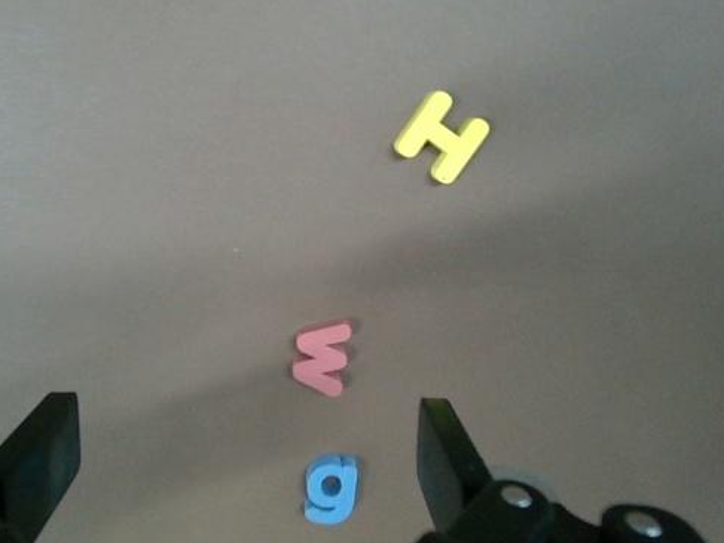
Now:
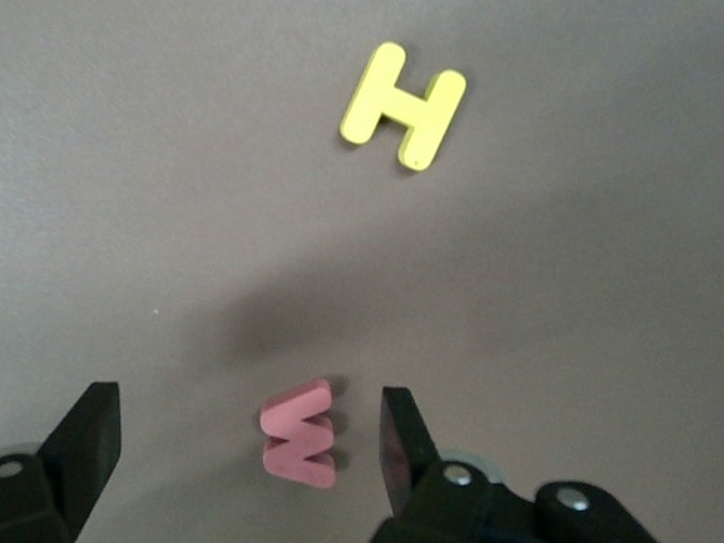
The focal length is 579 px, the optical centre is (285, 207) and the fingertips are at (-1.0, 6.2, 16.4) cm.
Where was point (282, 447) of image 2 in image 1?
[309, 362]
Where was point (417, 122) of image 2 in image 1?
[449, 150]
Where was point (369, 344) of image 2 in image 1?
[384, 300]
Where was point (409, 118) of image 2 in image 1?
[445, 146]
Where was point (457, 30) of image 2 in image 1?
[490, 90]
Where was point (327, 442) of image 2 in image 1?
[342, 363]
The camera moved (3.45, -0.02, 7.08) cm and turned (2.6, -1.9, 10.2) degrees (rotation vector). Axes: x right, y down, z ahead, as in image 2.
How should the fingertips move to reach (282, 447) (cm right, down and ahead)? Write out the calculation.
Match in image 1: (309, 362)
Lens distortion: small
With the camera's turn undone = (309, 362) rotated by (-2.6, 1.9, -10.2) degrees = (358, 382)
Disparity in x = 358 - 282 = 76 px
Pixels from centre = 358 - 285 = 73 px
Depth = (focal length * move right - pixels from centre * move ahead) / disparity = (579 * 3.45 - 73 * 7.08) / 76 = (1997.55 - 516.84) / 76 = 1480.71 / 76 = 19.5 cm
Right of the camera = (x - centre x) * depth / focal length = (282 - 285) * 19.5 / 579 = -0.1 cm
Down from the camera = (y - centre y) * depth / focal length = (447 - 207) * 19.5 / 579 = 8.1 cm
From the fingertips = (right, down, depth) - fingertips = (-0.1, 8.1, 19.5) - (-1.0, 6.2, 16.4) = (0.9, 1.9, 3.1) cm
Would the fingertips close on that exact spot? no
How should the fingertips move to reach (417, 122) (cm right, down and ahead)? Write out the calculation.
Match in image 1: (449, 150)
Lens distortion: small
With the camera's turn undone = (449, 150) rotated by (-2.6, 1.9, -10.2) degrees = (459, 146)
Disparity in x = 459 - 417 = 42 px
Pixels from centre = 459 - 285 = 174 px
Depth = (focal length * move right - pixels from centre * move ahead) / disparity = (579 * 3.45 - 174 * 7.08) / 42 = (1997.55 - 1231.92) / 42 = 765.63 / 42 = 18.2 cm
Right of the camera = (x - centre x) * depth / focal length = (417 - 285) * 18.2 / 579 = 4.1 cm
Down from the camera = (y - centre y) * depth / focal length = (122 - 207) * 18.2 / 579 = -2.7 cm
From the fingertips = (right, down, depth) - fingertips = (4.1, -2.7, 18.2) - (-1.0, 6.2, 16.4) = (5.1, -8.9, 1.8) cm
Would the fingertips close on that exact spot? no
